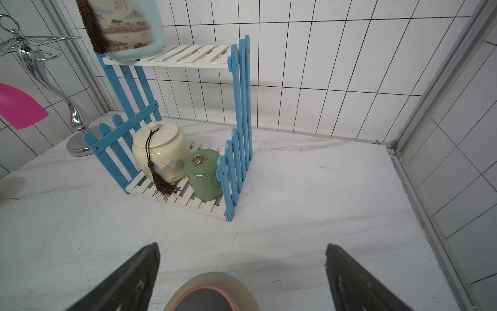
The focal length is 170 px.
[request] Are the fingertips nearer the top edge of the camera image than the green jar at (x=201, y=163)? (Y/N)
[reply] N
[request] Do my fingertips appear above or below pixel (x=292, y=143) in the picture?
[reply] below
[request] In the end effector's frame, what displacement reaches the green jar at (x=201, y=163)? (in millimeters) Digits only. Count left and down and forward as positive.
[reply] (88, 85, 251)
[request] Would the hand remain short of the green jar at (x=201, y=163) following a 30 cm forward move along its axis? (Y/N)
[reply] N
